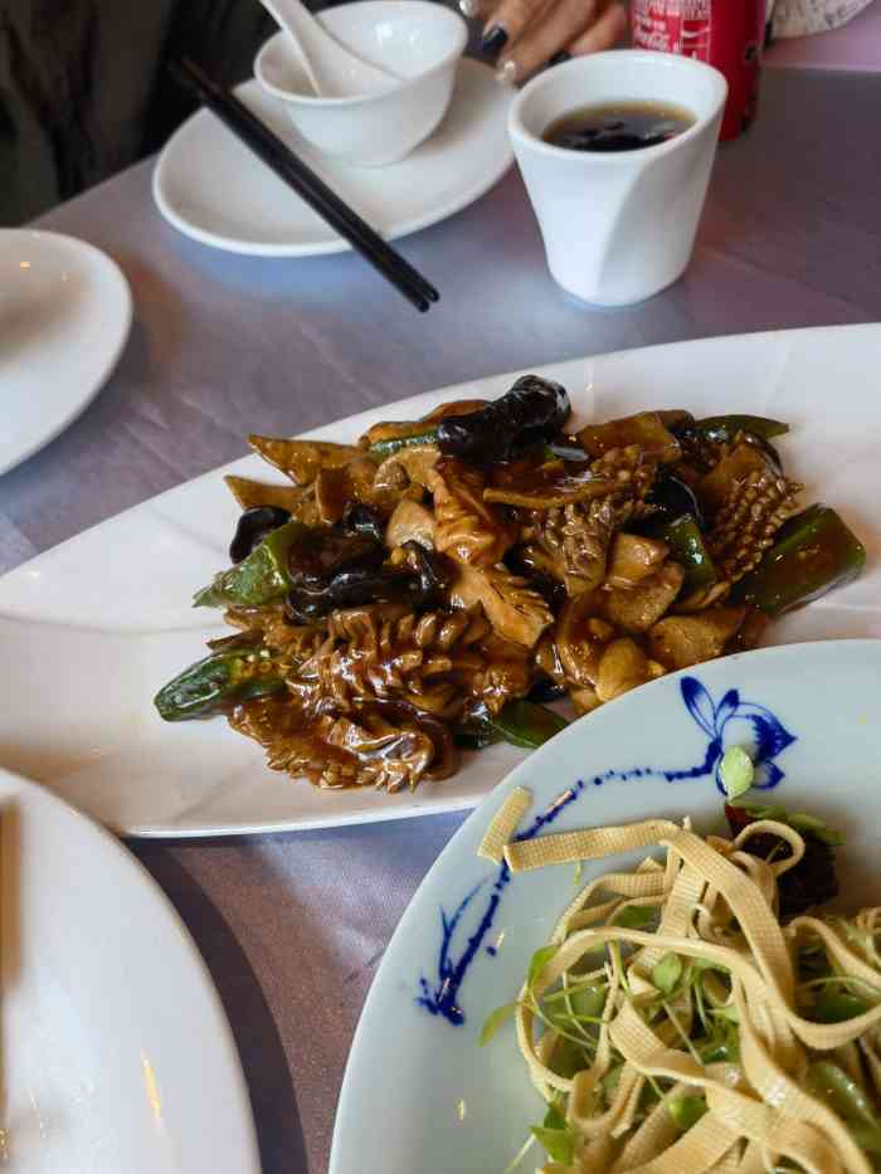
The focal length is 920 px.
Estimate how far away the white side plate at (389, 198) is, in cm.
43.8
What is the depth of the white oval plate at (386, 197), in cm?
43.8
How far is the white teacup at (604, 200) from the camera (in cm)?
35.6
